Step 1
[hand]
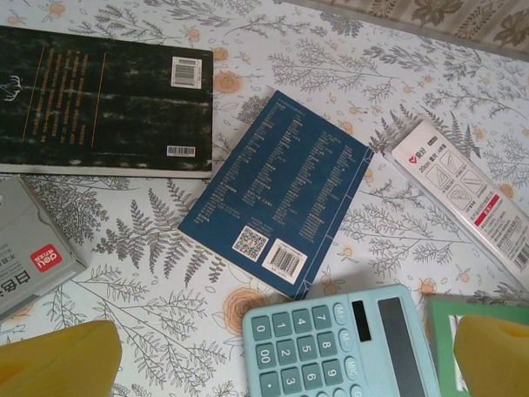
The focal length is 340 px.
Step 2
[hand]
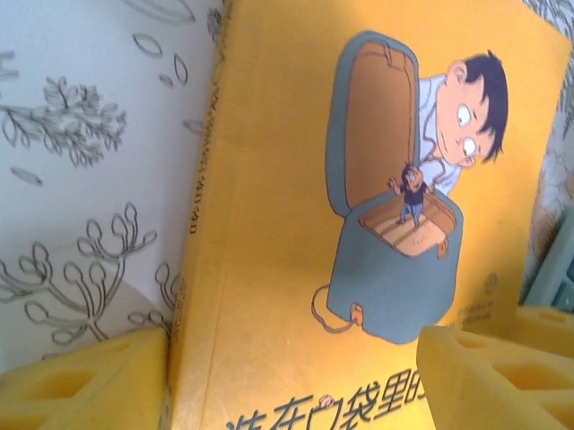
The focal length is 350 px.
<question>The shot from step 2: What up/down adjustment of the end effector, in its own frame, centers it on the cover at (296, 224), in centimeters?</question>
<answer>Move 2.9 centimeters up.</answer>
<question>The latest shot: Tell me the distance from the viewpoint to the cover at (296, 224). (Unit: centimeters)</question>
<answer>9.3 centimeters from the camera.</answer>
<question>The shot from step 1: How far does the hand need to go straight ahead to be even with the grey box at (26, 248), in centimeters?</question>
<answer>Around 13.3 centimeters to go.</answer>
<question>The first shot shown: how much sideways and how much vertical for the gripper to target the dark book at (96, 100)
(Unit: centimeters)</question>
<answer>Adjust 17.4 centimeters left and 2.7 centimeters up.</answer>
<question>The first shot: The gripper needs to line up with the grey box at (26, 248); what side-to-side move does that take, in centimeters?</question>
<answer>That's 18.4 centimeters left.</answer>
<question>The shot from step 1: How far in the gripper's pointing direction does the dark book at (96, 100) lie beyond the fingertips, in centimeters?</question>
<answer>That'd be 25.3 centimeters.</answer>
